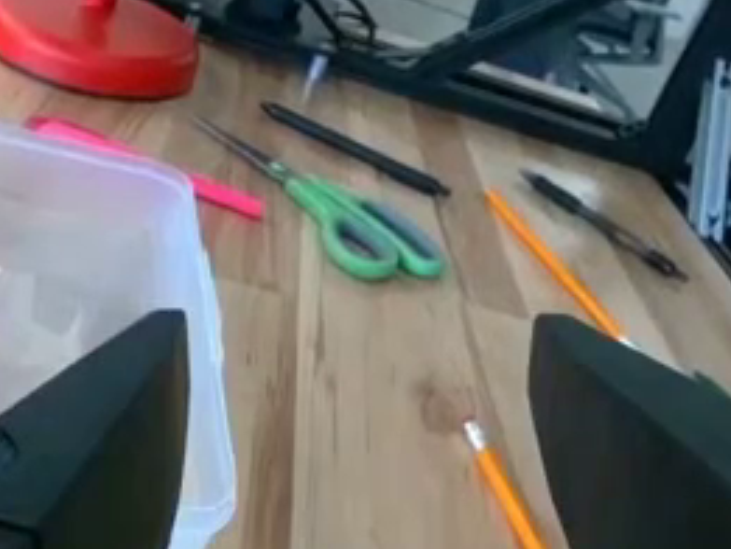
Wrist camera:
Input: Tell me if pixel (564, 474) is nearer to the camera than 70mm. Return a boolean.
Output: false
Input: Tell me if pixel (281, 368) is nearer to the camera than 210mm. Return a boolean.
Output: false
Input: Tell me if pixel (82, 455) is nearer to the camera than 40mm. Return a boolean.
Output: false
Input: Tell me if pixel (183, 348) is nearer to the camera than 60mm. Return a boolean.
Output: false
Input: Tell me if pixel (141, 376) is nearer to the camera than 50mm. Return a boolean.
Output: false
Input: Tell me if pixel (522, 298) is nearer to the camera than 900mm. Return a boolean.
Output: true
